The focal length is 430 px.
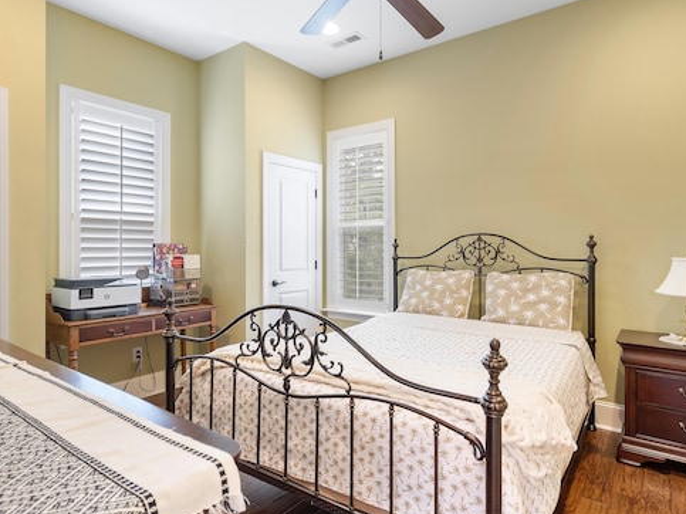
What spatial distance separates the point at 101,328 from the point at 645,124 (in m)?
3.99

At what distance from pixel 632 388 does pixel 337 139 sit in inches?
133

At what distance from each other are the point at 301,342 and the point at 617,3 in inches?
124

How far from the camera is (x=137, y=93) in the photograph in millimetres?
3803

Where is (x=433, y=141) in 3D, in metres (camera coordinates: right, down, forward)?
(0.82, -1.03, 3.82)

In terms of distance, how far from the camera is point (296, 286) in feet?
14.1

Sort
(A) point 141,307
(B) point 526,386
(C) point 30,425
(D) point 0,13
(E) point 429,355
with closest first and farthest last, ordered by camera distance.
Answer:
1. (C) point 30,425
2. (B) point 526,386
3. (E) point 429,355
4. (D) point 0,13
5. (A) point 141,307

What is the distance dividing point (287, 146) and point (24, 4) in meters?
2.05

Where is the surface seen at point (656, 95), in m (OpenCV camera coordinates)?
(2.10, -1.08, 2.76)

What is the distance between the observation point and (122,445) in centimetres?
83

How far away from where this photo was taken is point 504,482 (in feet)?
4.32

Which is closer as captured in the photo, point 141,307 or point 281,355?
point 281,355

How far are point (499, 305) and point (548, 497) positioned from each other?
1727 mm

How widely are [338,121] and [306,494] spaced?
3609mm

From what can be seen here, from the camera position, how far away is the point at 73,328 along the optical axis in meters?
2.99

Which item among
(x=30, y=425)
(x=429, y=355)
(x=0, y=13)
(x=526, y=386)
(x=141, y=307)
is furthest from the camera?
(x=141, y=307)

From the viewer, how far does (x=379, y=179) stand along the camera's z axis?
4185 millimetres

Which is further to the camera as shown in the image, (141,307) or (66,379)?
(141,307)

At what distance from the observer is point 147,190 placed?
12.7 feet

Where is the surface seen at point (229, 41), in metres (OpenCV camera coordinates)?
(-0.97, -1.85, 3.85)

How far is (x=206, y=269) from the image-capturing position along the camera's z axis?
415cm

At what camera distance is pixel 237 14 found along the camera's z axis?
3413mm

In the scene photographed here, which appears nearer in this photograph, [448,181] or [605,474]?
[605,474]
